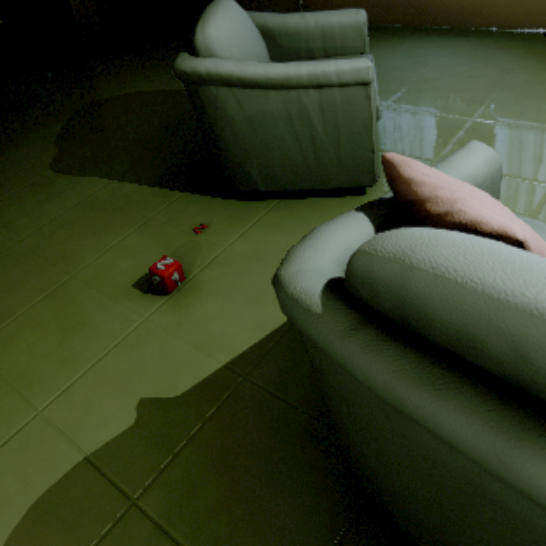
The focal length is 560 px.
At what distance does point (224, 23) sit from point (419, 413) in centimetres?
193

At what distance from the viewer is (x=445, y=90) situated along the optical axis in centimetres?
339

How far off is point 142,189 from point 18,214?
2.32ft

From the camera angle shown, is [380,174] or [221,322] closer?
[221,322]

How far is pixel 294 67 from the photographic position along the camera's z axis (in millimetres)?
2208

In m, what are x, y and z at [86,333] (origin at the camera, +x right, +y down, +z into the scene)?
(-0.73, 0.23, 2.19)

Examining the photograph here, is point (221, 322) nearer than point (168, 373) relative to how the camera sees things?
No

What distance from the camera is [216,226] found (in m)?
2.62

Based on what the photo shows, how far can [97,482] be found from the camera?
68.1 inches

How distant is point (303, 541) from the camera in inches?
61.7

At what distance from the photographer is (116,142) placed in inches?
136

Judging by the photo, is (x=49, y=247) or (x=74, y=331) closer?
(x=74, y=331)

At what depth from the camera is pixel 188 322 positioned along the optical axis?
7.12 feet

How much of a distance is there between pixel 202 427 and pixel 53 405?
54cm

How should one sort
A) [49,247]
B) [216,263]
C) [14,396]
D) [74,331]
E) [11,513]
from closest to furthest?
[11,513] < [14,396] < [74,331] < [216,263] < [49,247]

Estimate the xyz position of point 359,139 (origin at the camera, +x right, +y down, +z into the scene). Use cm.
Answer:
(36, -58, 242)

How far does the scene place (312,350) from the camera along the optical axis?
1235 mm

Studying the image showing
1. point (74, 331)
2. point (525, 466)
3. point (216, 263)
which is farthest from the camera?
point (216, 263)

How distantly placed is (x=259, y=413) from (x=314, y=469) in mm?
235

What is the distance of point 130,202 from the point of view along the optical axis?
2881mm

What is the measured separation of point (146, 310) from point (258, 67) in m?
1.09

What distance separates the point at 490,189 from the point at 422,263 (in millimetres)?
763

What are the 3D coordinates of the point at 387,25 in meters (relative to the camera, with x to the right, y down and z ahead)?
(0.93, -2.03, 4.45)
